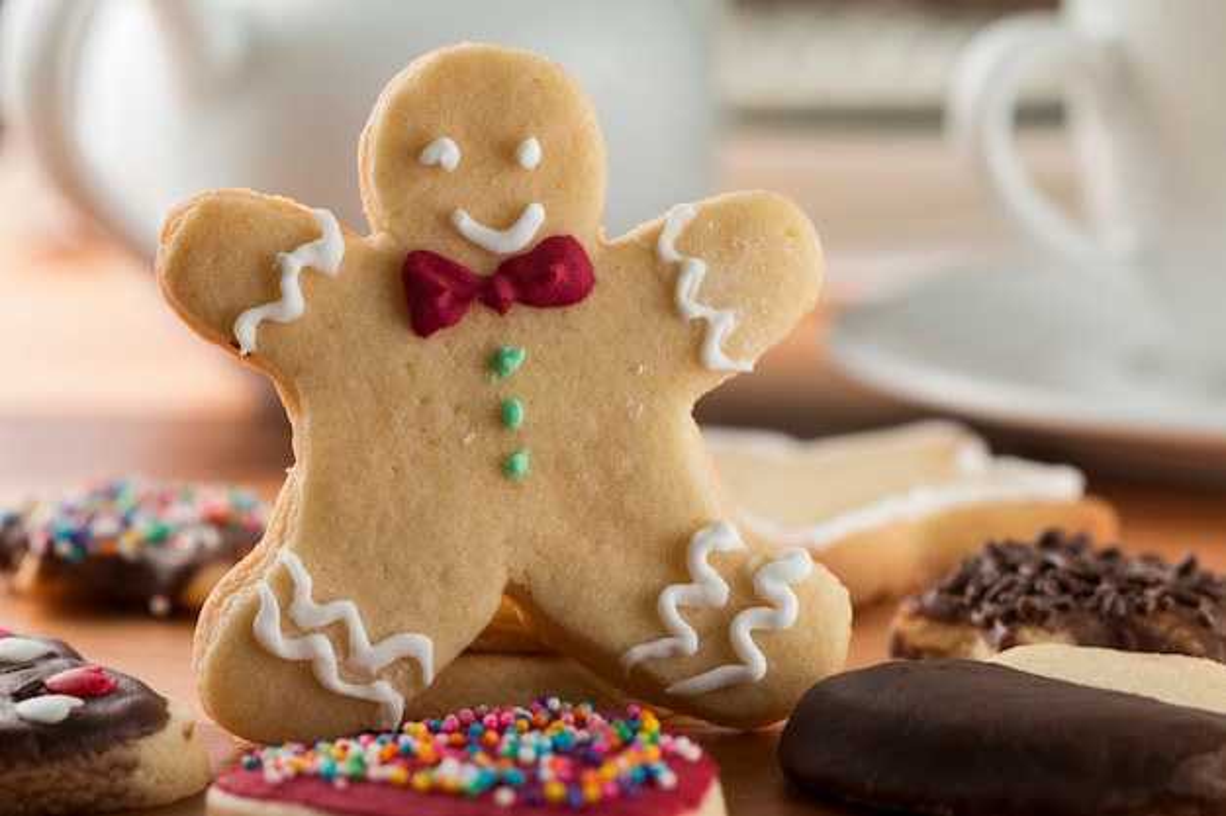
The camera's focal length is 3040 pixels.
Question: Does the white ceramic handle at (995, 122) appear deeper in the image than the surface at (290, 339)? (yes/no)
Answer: Yes.

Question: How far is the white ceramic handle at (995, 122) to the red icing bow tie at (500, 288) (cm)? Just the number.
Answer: 22.2

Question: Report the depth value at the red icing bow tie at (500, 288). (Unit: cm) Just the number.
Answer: 39.0

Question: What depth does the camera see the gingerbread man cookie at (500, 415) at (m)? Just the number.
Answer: 0.390

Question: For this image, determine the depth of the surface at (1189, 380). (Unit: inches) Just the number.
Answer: 23.2

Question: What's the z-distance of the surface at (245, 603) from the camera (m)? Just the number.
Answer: 0.384

